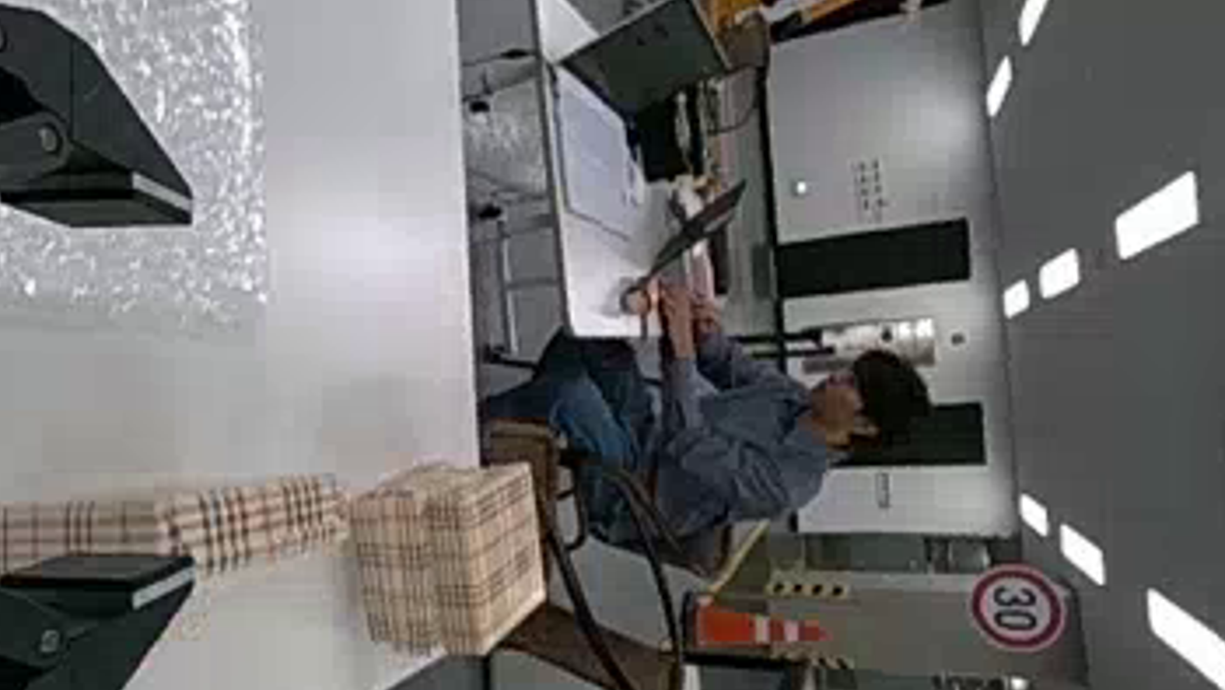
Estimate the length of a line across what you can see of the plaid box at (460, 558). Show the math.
Physical span ≈ 12.6 cm
Edge pixels: (363, 569), (537, 551)
Span in pixels = √((537 − 363)² + (569 − 551)²) = 175 px
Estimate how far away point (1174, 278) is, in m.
4.262
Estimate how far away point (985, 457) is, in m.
9.426
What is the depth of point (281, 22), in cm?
49.7
